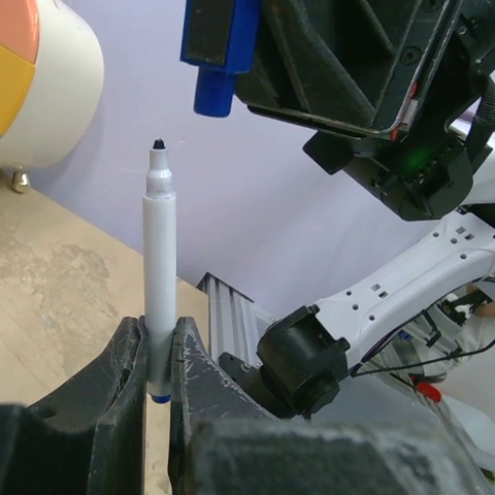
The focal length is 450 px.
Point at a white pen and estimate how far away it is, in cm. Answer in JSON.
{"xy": [160, 206], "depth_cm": 11.4}
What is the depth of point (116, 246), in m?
0.670
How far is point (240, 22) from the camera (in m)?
0.090
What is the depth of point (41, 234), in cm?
57.6
